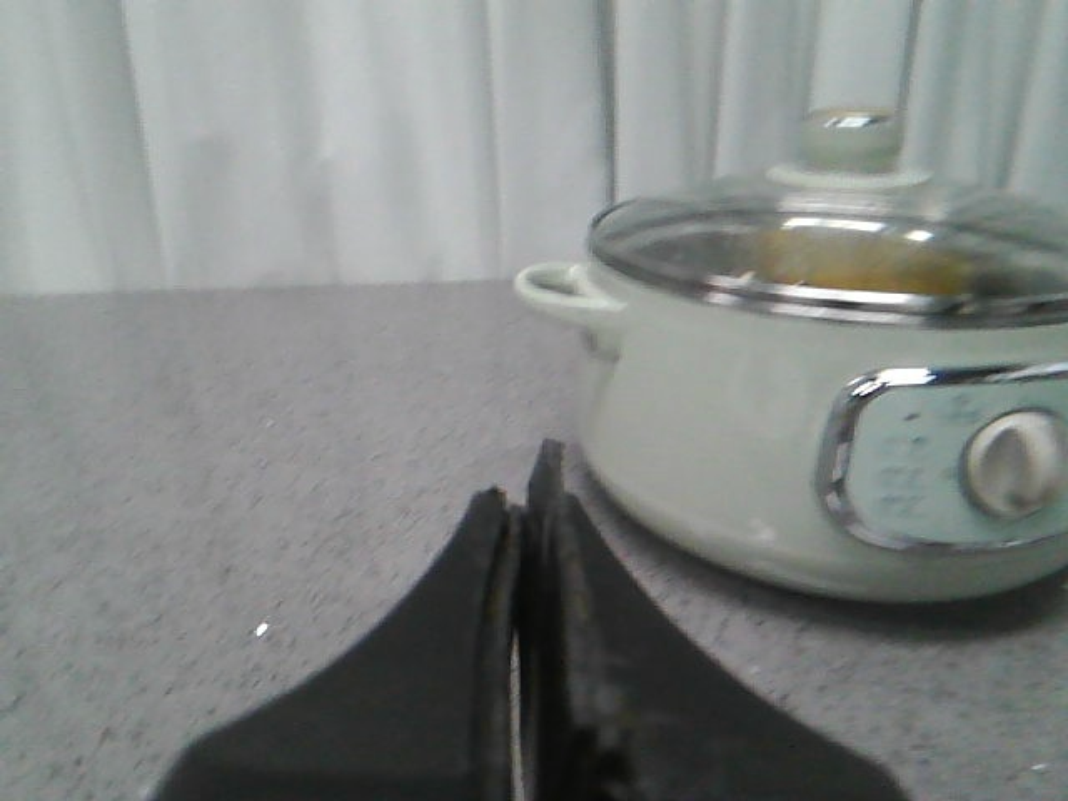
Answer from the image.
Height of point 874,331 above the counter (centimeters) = 12.7
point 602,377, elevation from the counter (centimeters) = 8.1
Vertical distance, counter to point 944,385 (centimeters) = 11.0
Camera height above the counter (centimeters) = 22.4
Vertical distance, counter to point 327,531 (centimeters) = 0.0
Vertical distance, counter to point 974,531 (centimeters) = 5.4
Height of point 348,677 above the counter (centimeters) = 17.4
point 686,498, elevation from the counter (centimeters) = 4.7
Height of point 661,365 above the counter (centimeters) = 10.0
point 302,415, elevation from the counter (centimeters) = 0.0
